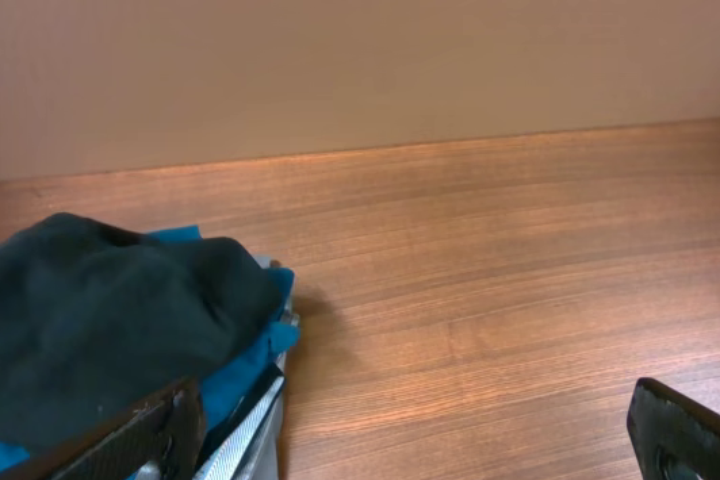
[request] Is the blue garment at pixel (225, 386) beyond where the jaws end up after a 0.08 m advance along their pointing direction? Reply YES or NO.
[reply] YES
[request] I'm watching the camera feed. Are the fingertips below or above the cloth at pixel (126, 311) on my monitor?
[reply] below
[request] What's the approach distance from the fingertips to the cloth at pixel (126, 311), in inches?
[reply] 7.4 in
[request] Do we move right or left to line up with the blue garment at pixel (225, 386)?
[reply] left
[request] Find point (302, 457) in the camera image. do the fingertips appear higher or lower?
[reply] higher
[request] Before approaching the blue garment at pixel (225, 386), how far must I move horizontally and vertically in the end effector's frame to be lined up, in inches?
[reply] left: 5.9 in / down: 6.9 in
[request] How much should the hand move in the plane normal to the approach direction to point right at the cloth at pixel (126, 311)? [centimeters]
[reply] left: 21.1 cm / down: 10.8 cm
